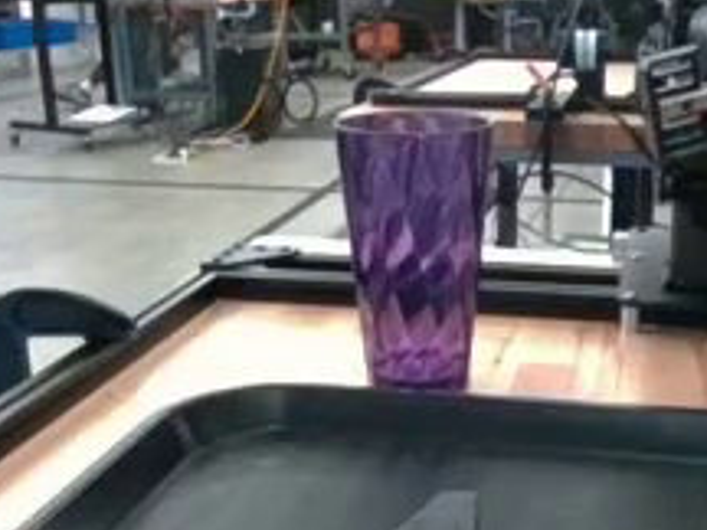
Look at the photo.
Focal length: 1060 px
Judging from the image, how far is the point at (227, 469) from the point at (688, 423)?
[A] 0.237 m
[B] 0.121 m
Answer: A
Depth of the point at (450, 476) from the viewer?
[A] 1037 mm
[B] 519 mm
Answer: B
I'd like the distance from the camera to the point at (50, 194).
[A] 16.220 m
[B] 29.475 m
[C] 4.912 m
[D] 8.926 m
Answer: C
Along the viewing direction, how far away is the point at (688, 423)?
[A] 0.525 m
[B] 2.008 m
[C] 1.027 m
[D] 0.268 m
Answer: A
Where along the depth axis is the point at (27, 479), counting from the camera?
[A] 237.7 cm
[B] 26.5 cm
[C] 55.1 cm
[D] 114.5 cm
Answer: C
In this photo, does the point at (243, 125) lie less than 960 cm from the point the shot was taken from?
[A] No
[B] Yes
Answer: B
